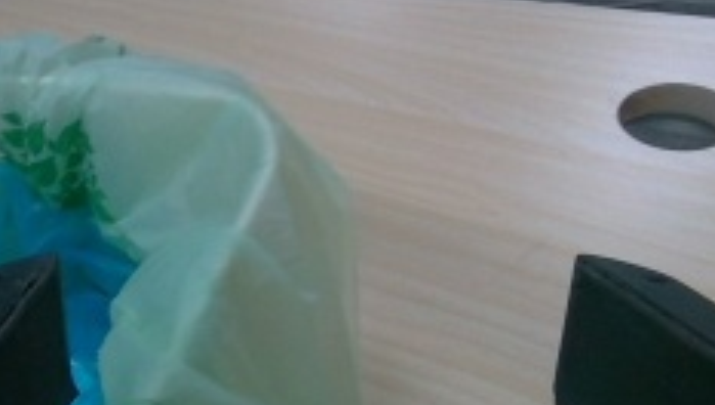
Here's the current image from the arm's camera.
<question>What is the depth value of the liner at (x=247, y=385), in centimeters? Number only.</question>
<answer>11.6</answer>
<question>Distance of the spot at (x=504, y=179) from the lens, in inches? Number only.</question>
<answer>12.9</answer>
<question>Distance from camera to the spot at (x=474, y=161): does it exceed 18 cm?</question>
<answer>Yes</answer>
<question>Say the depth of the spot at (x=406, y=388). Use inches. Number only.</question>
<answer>10.0</answer>
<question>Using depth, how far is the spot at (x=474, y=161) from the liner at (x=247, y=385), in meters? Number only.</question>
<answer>0.241</answer>
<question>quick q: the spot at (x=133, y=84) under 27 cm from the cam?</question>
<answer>Yes</answer>
